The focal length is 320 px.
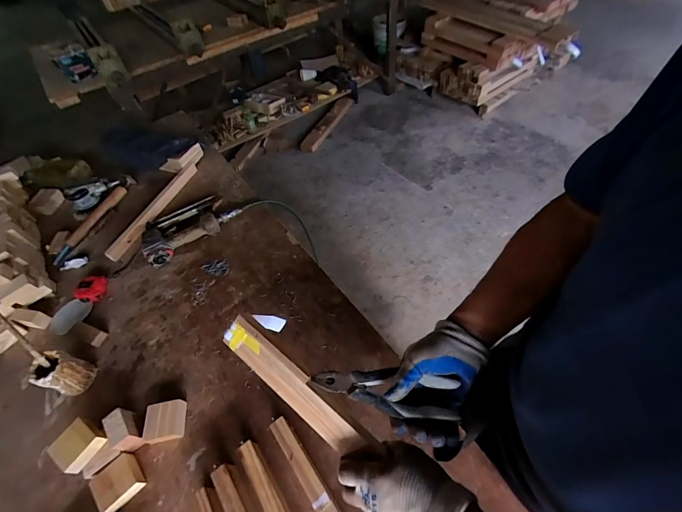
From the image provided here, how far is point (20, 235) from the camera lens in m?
0.811

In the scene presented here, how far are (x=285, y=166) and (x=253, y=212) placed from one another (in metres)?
1.190

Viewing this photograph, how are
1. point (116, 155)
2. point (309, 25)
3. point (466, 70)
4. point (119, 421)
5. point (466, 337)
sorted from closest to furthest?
point (466, 337) → point (119, 421) → point (116, 155) → point (309, 25) → point (466, 70)

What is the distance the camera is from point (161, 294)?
781mm

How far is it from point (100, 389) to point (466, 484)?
707mm

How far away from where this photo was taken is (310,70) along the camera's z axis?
6.930ft

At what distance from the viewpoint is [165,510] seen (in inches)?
20.53

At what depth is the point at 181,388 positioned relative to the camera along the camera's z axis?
640mm

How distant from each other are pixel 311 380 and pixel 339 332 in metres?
0.223

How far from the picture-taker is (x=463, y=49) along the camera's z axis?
175.6 centimetres

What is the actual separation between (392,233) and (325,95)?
105.7 cm

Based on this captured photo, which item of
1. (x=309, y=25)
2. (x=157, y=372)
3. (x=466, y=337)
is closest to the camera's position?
(x=466, y=337)

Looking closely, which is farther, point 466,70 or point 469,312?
point 466,70

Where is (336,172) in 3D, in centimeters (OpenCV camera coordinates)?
(-2.7, -52.6, 201.4)

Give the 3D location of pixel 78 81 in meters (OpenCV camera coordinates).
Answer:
(-1.131, -0.751, 1.367)

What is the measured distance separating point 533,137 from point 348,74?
123.9 cm

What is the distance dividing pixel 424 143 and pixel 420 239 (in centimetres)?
73.8

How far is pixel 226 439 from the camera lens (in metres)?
0.580

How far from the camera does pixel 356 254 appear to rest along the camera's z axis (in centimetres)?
168.8

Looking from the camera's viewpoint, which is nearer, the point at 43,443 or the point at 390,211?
the point at 43,443

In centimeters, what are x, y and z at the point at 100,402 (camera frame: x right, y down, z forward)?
(-47.4, 28.8, 62.4)

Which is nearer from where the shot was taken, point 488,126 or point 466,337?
point 466,337

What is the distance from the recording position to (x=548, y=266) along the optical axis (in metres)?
0.400
